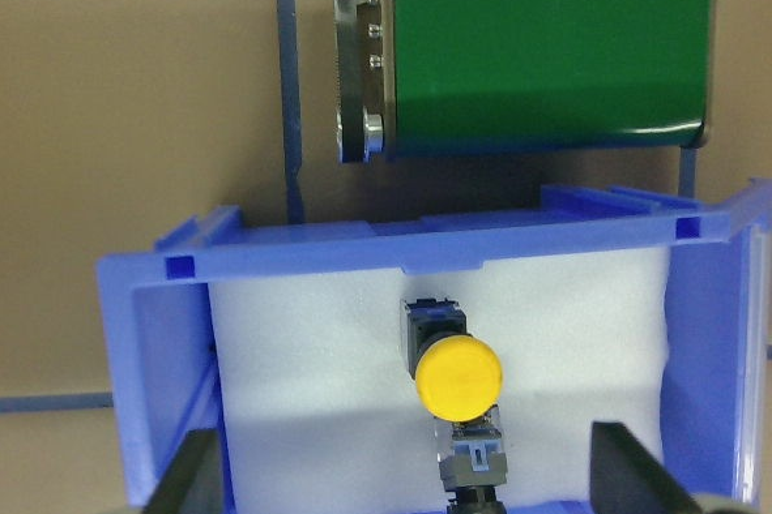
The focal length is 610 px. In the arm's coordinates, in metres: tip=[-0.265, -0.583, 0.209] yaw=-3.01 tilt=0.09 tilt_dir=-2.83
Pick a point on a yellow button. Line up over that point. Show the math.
Yellow button: at (460, 369)
Going straight down, the gripper lands at: (351, 297)
Gap right in the image ≈ 0.042 m
Gap up in the image ≈ -0.020 m
Image right, in the arm's axes = (cos(yaw), sin(yaw)) = (cos(-3.01), sin(-3.01)) = (-0.991, -0.131)
Image up, in the arm's axes = (-sin(yaw), cos(yaw)) = (0.131, -0.991)
Move = gap right × image right + gap up × image up = 0.042 × (-0.991, -0.131) + (-0.020) × (0.131, -0.991) = (-0.044, 0.014) m
Target = tip + move = (-0.265, -0.583) + (-0.044, 0.014) = (-0.309, -0.569) m
Length of the move = √((-0.044)² + 0.014²) = 0.046 m
Lined up already (within 0.02 m)? 0.046 ≥ 0.02, so no
